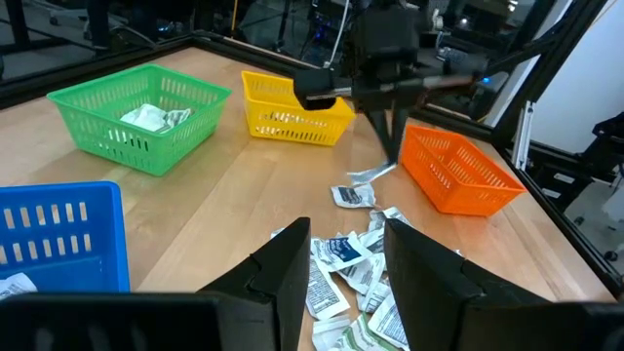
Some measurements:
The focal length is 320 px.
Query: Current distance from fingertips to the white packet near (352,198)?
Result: around 26.7 cm
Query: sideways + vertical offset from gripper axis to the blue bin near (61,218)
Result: left by 17.4 cm; down by 3.8 cm
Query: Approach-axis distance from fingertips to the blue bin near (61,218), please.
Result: around 8.4 cm
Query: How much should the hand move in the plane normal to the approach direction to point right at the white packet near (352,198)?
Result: right by 3.3 cm; down by 9.4 cm
